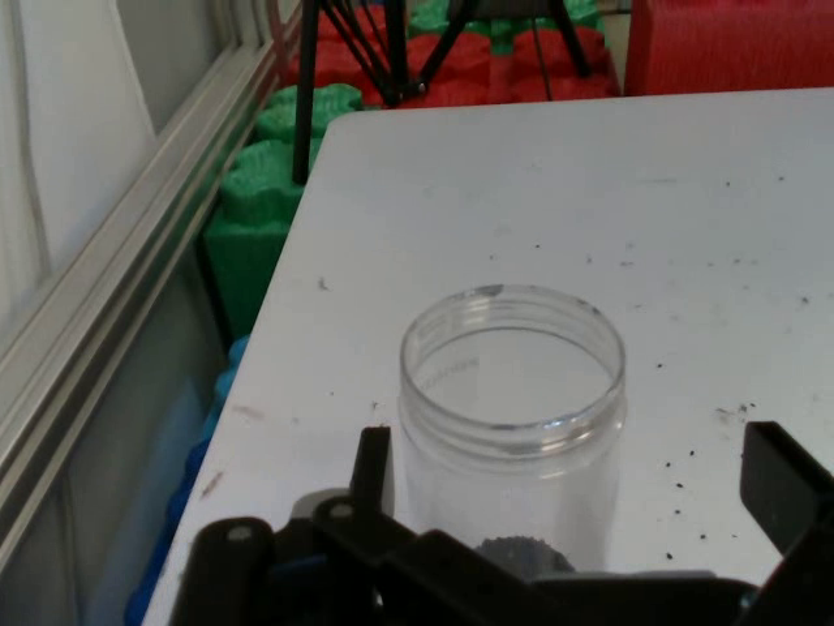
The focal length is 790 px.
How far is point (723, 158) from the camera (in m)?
0.656
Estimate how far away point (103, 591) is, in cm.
72.9
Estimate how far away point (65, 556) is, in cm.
66.4
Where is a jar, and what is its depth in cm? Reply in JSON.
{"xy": [514, 371], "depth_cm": 25.4}
